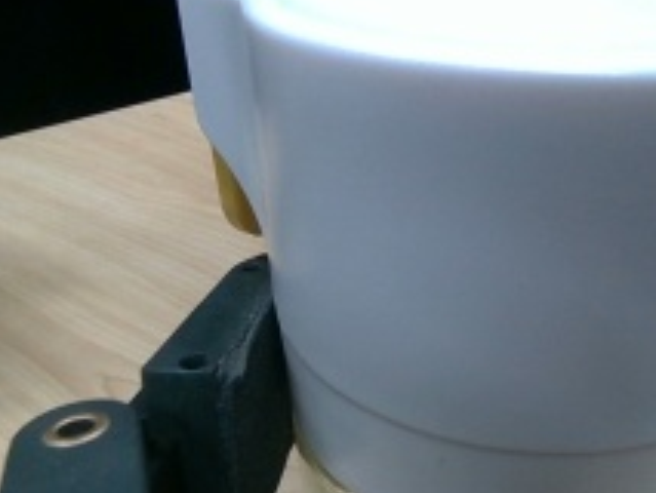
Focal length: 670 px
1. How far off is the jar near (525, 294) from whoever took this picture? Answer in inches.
about 2.0 in
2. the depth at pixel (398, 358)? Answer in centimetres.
about 6.1 cm
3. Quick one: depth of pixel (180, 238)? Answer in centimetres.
about 33.9 cm
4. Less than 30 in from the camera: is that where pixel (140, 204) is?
yes
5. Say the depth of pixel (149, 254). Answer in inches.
about 12.8 in
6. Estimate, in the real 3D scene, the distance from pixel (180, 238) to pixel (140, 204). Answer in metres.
about 0.048 m
